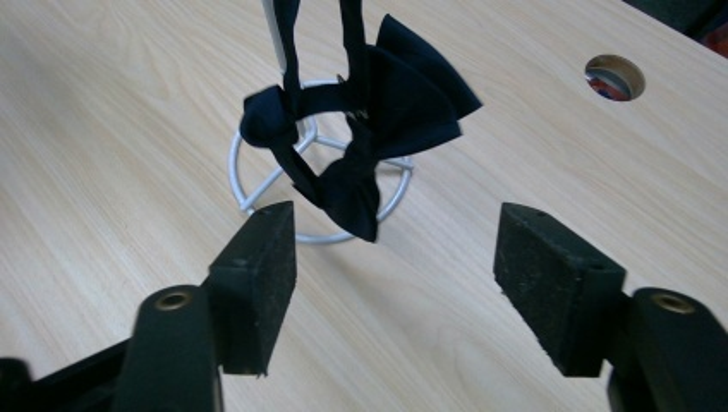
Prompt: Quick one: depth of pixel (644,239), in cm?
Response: 26.1 centimeters

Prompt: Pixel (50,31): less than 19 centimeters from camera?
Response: no

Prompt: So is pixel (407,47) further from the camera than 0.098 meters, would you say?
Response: yes

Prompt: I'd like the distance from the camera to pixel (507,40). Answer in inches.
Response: 12.9 inches

